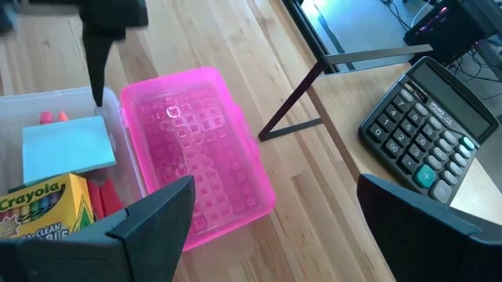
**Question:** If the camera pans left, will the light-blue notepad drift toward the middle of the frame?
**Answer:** Yes

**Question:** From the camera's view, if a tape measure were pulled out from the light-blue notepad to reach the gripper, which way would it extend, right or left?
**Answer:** Right

